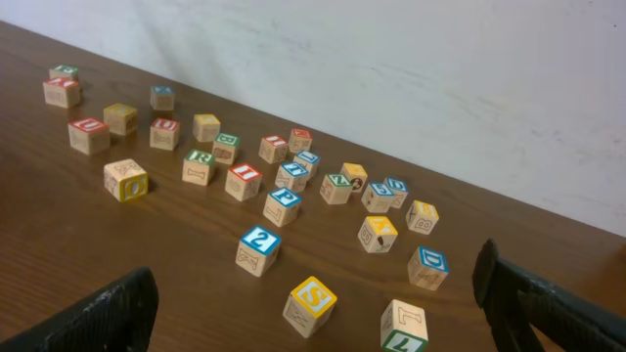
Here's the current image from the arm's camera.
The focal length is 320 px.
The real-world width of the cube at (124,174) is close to 4.3 cm.
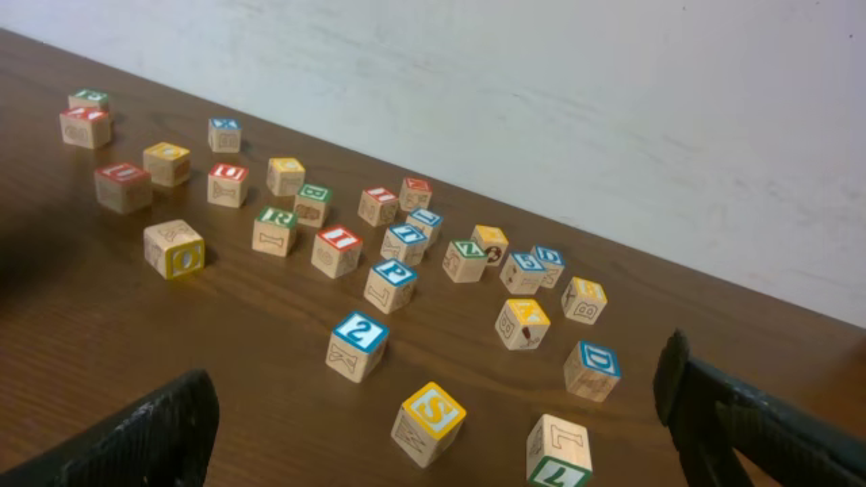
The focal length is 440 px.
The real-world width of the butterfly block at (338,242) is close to 3.8 cm.
